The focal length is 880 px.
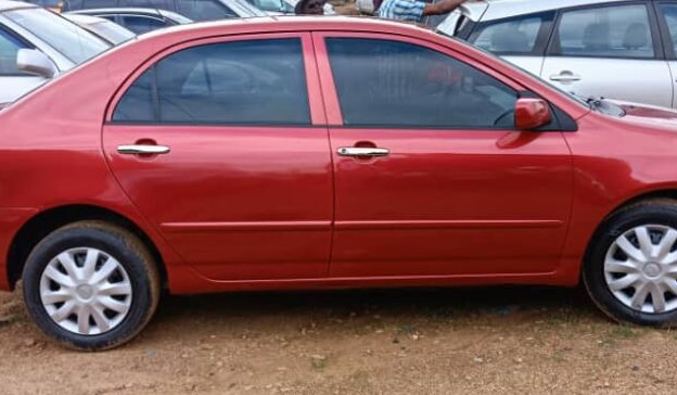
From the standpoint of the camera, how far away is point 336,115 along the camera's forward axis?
426 cm

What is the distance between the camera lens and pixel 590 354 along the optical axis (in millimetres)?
4110

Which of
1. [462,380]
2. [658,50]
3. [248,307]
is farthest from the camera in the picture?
[658,50]

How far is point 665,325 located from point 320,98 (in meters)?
2.06

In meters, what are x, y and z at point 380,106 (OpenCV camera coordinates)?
(0.20, -0.44, 4.30)

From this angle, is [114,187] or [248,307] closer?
[114,187]

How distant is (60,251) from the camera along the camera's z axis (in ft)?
14.1

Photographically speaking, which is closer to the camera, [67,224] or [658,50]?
[67,224]

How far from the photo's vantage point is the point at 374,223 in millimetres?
4229

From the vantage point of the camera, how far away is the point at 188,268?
14.3 feet

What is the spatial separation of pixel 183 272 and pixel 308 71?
45.9 inches

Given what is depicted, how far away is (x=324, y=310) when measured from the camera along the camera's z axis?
15.9 feet

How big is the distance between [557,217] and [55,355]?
258cm

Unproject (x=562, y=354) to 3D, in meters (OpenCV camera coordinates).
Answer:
(1.06, 0.74, 4.13)

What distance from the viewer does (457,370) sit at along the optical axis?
4.01m

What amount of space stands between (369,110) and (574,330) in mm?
1515

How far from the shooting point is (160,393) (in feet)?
13.0

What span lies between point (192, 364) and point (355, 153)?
1.28m

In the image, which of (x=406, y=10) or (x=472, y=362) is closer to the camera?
(x=472, y=362)

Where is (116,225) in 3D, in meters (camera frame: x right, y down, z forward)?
(-1.09, 0.14, 4.36)

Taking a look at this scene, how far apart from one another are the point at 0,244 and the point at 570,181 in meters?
2.78

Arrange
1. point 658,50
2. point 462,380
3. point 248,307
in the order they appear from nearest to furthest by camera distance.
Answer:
point 462,380 < point 248,307 < point 658,50

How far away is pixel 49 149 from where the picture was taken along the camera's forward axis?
4225mm
